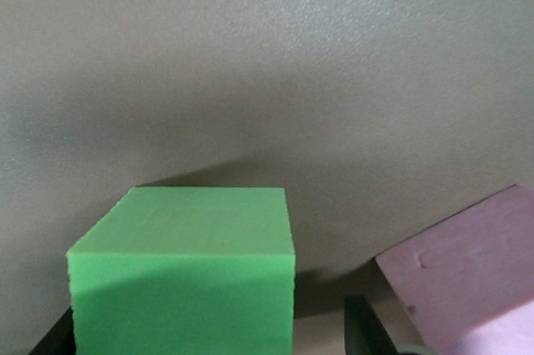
<question>Work out how far the gripper fingertips are from the green block seen at [183, 276].</question>
<answer>~0.061 m</answer>
<question>Can you tell me the distance from the gripper's fingers to the pink block seen at [497, 284]?</question>
<answer>~0.094 m</answer>
